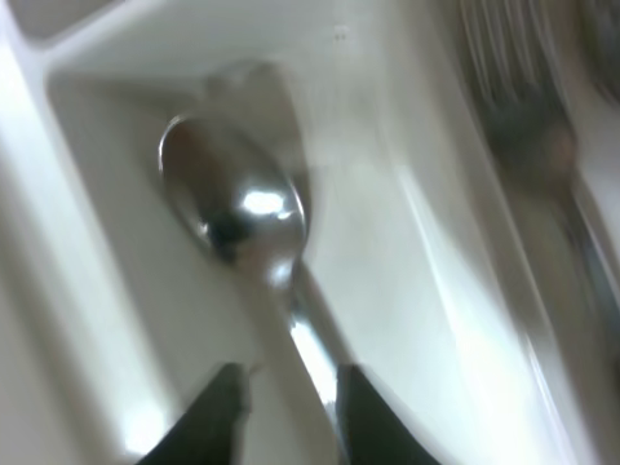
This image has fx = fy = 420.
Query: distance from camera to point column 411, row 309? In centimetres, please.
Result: 14.8 cm
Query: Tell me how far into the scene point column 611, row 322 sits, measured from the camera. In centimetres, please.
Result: 13.7 cm
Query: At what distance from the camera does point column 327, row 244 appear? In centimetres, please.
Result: 14.9 cm
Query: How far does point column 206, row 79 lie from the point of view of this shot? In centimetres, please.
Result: 13.4 cm
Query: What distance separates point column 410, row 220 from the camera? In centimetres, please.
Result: 13.9 cm
